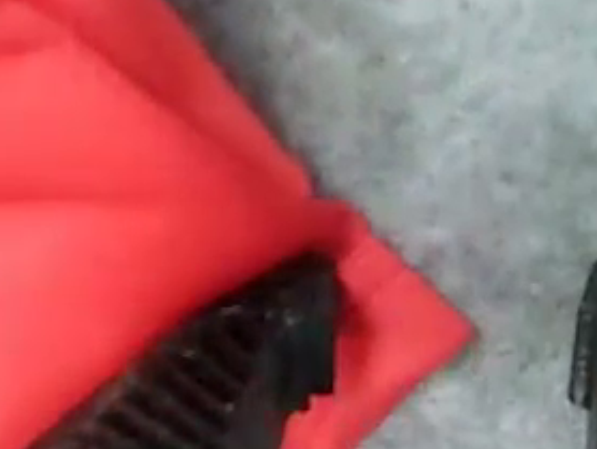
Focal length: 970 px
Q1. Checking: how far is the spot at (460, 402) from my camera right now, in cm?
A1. Approximately 12.6 centimeters.

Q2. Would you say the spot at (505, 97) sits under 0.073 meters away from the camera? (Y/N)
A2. N

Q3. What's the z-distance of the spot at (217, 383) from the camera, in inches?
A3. It's roughly 4.2 inches from the lens.

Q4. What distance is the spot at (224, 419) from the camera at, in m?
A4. Estimated at 0.103 meters.

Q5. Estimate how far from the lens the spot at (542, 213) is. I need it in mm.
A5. It's roughly 114 millimeters from the lens.

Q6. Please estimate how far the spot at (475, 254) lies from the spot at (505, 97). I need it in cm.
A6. Around 2.0 centimeters.

